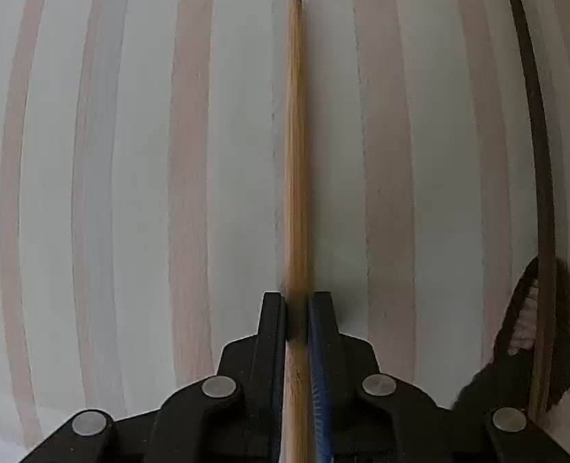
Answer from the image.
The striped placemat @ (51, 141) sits 119 mm from the camera.
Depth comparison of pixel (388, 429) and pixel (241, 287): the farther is pixel (241, 287).
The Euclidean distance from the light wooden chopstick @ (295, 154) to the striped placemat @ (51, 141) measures 79 mm.
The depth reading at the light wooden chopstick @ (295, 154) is 112 mm.
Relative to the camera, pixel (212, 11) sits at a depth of 114 mm.
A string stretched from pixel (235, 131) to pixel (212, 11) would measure 40 mm.
